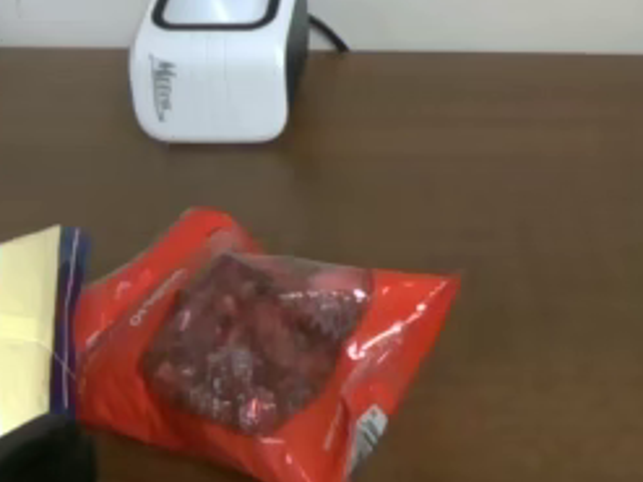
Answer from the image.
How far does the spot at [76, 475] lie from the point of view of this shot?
102 millimetres
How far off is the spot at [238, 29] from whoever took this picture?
496 millimetres
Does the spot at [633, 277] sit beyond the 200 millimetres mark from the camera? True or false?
True
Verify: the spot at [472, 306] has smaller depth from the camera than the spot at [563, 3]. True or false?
True
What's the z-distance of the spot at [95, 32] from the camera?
660 millimetres
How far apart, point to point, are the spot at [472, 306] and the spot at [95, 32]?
411 millimetres
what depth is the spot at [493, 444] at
311 millimetres
